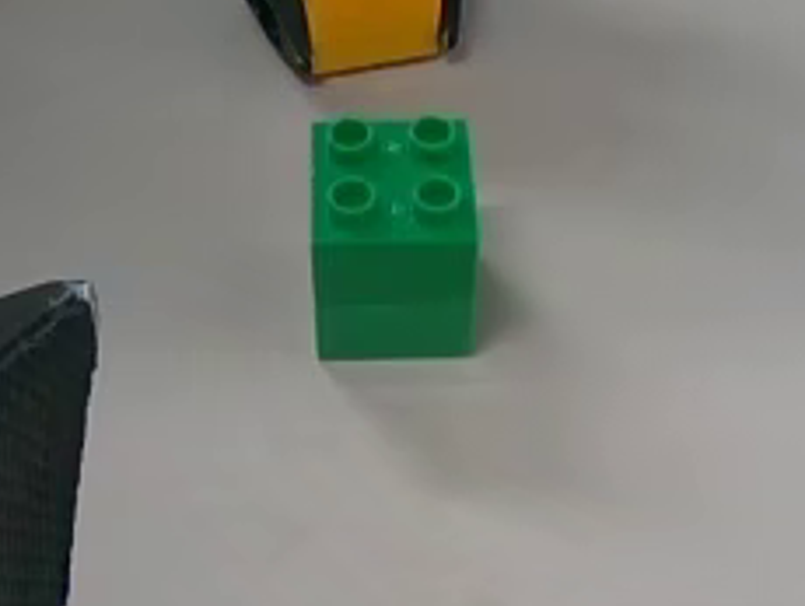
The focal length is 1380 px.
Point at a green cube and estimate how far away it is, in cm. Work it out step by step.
Position in the image: (397, 190)
Edge pixels: (395, 124), (395, 355)
Apparent size = 355 − 124 = 231 px
Real size ≈ 4.2 cm
Depth = focal length × real size ÷ apparent size = 1380 × 4.2 ÷ 231 = 25.1 cm
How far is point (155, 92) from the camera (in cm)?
30.1
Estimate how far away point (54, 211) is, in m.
0.28
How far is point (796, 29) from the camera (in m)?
0.31
